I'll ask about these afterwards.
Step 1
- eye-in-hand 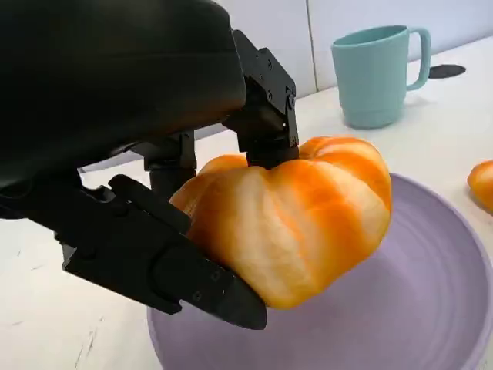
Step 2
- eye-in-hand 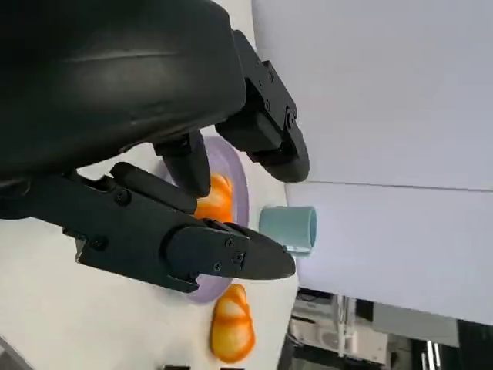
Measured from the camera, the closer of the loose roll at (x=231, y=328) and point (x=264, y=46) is the loose roll at (x=231, y=328).
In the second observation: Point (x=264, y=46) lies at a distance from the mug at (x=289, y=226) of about 0.331 m.
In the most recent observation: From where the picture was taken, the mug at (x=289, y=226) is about 0.548 m away.
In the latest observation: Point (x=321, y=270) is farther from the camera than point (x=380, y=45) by 0.363 m.
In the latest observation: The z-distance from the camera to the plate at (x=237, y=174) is 0.431 m.
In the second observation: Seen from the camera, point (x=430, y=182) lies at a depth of 0.551 m.
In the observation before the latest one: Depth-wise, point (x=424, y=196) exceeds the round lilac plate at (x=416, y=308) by 0.044 m.
